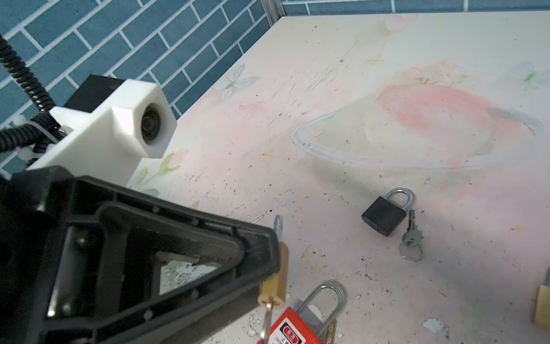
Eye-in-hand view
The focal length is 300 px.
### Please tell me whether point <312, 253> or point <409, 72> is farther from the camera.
point <409, 72>

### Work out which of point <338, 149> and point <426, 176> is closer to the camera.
point <426, 176>

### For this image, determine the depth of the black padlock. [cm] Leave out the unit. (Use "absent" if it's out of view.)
29.5

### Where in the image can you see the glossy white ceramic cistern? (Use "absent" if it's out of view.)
absent

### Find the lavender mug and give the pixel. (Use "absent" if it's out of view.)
absent

